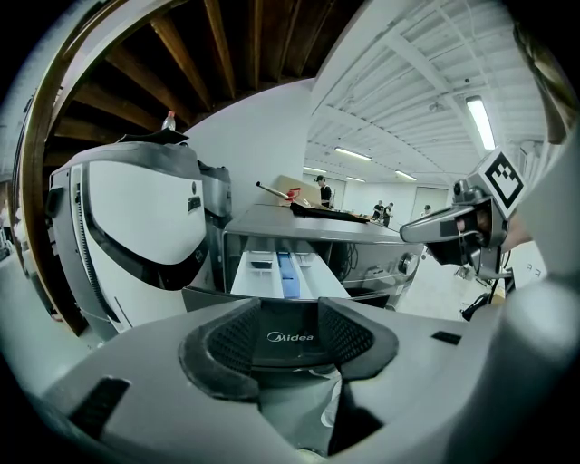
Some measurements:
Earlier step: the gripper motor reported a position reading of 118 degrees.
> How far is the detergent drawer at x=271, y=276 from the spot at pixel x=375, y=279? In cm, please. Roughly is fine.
28 cm
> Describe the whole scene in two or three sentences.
A fisheye view looks past a dark gripper at a Midea appliance with its drawer pulled open, showing white compartments and a blue piece inside. To the left is a large white and black machine beneath wooden beams, and to the right is a gripper-like device with a black and white square marker. A few people in dark clothes are in the background of a bright room with a white ceiling and strip lights.
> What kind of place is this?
A large white indoor workspace
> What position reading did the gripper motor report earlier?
The gripper motor reported a position of 118 degrees.
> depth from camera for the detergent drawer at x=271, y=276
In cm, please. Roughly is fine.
18 cm
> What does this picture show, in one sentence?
It shows a wide-angle view of an open drawer with white and blue parts on an appliance, in a large white room with people in the background.
